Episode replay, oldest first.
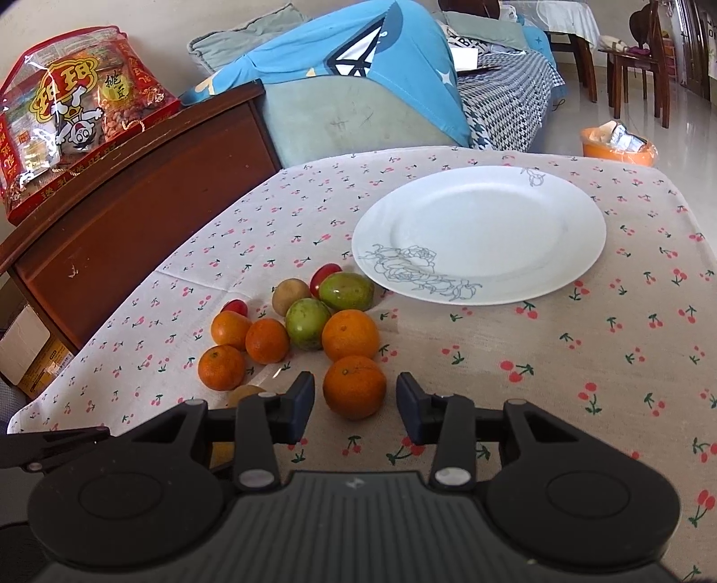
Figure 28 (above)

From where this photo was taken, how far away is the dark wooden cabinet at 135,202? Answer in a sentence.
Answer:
Judging by eye, the dark wooden cabinet at 135,202 is 14.0 inches from the camera.
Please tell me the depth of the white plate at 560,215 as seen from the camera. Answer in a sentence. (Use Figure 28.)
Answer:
The photo places the white plate at 560,215 at a depth of 8.7 inches.
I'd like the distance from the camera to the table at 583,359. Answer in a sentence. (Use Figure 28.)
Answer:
The distance between the camera and the table at 583,359 comes out to 5.6 inches.
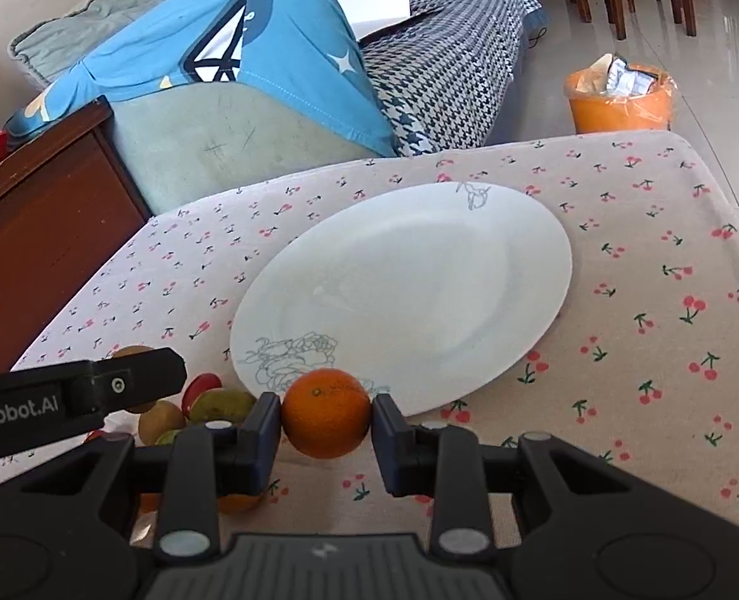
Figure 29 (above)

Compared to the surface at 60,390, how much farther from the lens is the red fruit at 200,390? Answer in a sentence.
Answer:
Depth-wise, the red fruit at 200,390 exceeds the surface at 60,390 by 6.1 inches.
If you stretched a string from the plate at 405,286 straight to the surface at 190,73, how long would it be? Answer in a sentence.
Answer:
The distance from the plate at 405,286 to the surface at 190,73 is 12.4 inches.
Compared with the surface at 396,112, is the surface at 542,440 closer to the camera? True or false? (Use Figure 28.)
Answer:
True.
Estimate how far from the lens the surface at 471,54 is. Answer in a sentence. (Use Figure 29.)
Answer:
The z-distance from the camera to the surface at 471,54 is 30.5 inches.
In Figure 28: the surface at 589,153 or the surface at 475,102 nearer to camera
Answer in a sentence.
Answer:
When the surface at 589,153 and the surface at 475,102 are compared by distance to the camera, the closer is the surface at 475,102.
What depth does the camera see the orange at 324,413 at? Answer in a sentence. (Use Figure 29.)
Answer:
The camera is separated from the orange at 324,413 by 5.1 inches.
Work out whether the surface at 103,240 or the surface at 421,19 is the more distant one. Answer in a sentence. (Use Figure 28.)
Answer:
Between the surface at 103,240 and the surface at 421,19, the object deeper in the scene is the surface at 103,240.
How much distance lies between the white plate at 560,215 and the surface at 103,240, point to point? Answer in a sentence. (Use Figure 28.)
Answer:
A straight line from the white plate at 560,215 to the surface at 103,240 would be 19.4 inches long.
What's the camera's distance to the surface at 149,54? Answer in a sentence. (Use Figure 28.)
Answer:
In camera coordinates, the surface at 149,54 has a depth of 21.9 inches.
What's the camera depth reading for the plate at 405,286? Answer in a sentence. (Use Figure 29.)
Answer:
The photo places the plate at 405,286 at a depth of 10.9 inches.
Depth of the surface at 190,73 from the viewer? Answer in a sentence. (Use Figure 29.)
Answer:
The range from the camera to the surface at 190,73 is 15.9 inches.
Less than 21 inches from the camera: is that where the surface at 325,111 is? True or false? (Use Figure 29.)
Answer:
True.
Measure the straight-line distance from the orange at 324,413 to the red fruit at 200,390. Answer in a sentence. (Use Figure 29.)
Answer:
The vector from the orange at 324,413 to the red fruit at 200,390 has a length of 5.7 inches.
